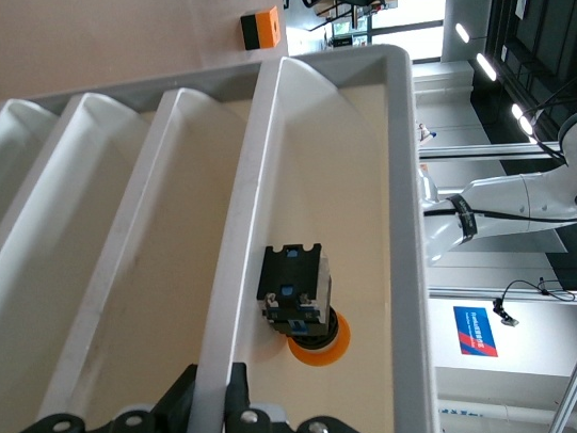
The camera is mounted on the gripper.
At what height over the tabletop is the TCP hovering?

8.0 inches.

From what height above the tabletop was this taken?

10.5 inches.

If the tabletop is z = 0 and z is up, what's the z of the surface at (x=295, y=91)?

8.8 inches.

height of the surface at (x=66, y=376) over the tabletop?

5.8 inches.

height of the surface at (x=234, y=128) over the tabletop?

7.2 inches.

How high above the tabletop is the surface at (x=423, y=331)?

11.1 inches.

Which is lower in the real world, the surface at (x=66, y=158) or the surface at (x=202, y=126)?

The surface at (x=66, y=158).

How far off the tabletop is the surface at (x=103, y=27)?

0.0 inches.

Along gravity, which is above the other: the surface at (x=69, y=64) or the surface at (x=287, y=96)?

The surface at (x=287, y=96).

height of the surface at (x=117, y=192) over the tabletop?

3.9 inches.

